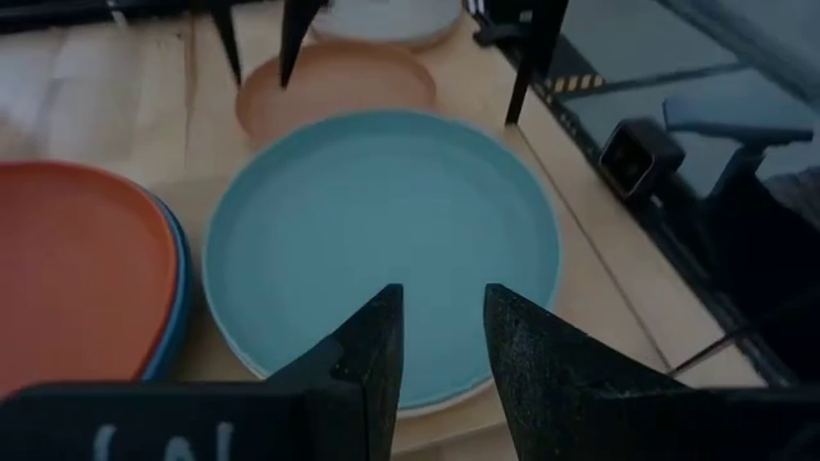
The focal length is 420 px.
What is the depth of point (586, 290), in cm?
23.5
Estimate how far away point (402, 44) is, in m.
0.47
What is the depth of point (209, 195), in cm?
33.4
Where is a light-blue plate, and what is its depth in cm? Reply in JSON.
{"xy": [385, 231], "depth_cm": 26.1}
